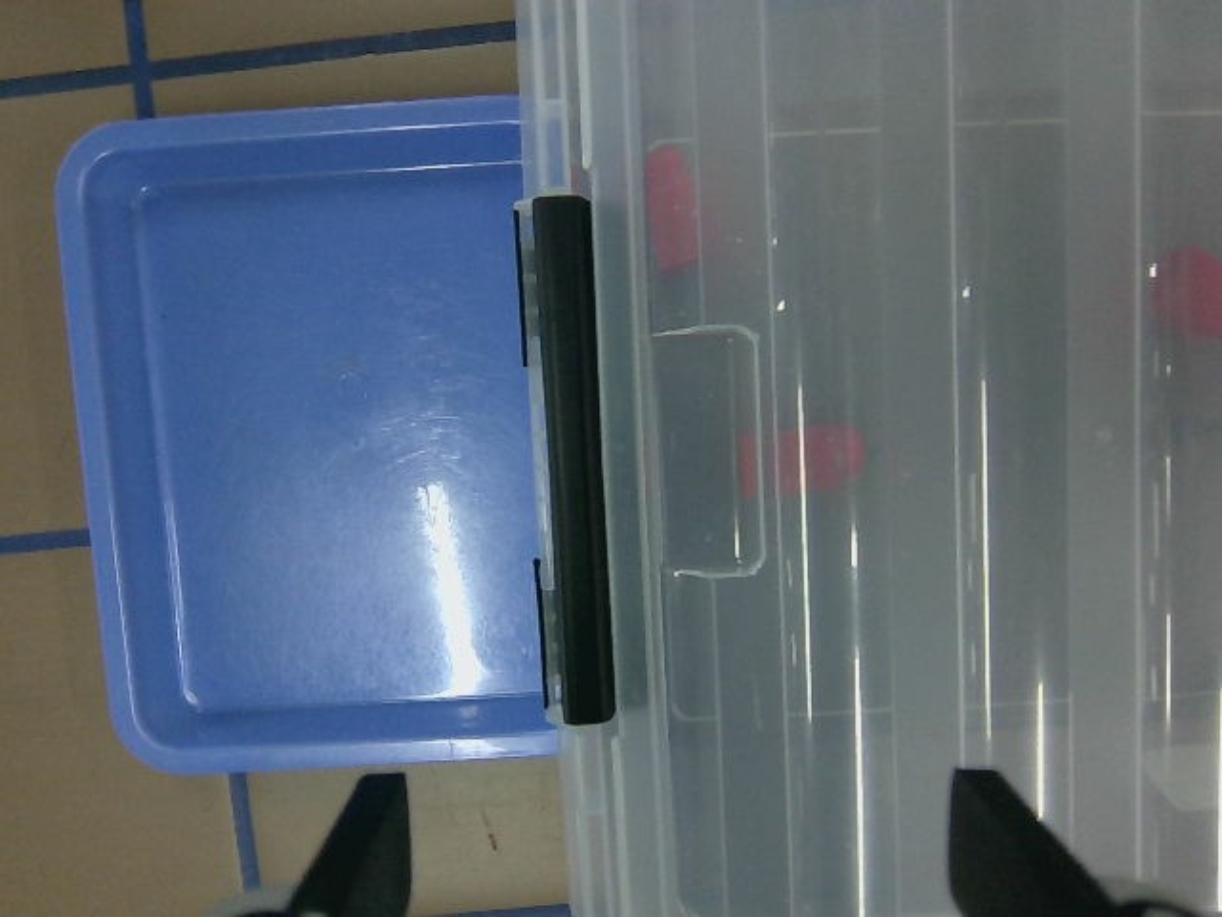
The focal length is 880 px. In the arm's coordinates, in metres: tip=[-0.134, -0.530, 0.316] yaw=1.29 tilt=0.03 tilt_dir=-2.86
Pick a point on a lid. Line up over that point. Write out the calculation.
Lid: pixel (302, 411)
Spot straight below the gripper: (649, 524)
Error right in the picture ≈ -0.183 m
Error up in the picture ≈ 0.063 m
Picture right, in the arm's axes = (cos(yaw), sin(yaw)) = (cos(1.29), sin(1.29)) = (0.277, 0.961)
Picture up, in the arm's axes = (-sin(yaw), cos(yaw)) = (-0.961, 0.277)
Move = error right × picture right + error up × picture up = -0.183 × (0.277, 0.961) + 0.063 × (-0.961, 0.277) = (-0.111, -0.158) m
New position = tip + move = (-0.134, -0.530) + (-0.111, -0.158) = (-0.245, -0.688) m
Distance to move = √((-0.111)² + (-0.158)²) = 0.193 m
Lined up to begin with (within 0.02 m)? 0.193 ≥ 0.02, so no
